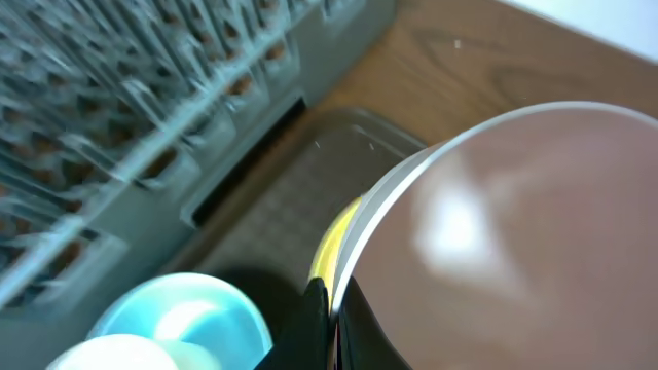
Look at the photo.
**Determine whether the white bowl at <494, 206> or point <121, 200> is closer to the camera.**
The white bowl at <494, 206> is in front.

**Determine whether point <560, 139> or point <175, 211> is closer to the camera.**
Point <560, 139> is in front.

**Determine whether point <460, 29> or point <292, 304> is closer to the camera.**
Point <292, 304> is in front.

